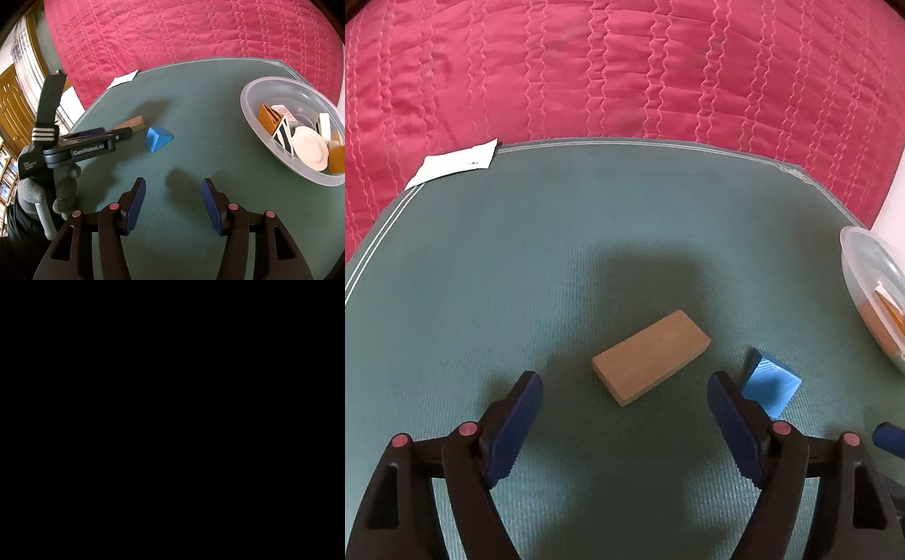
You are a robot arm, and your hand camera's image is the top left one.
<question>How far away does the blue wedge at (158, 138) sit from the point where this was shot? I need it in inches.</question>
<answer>7 inches.</answer>
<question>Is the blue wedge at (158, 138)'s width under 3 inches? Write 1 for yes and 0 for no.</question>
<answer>1</answer>
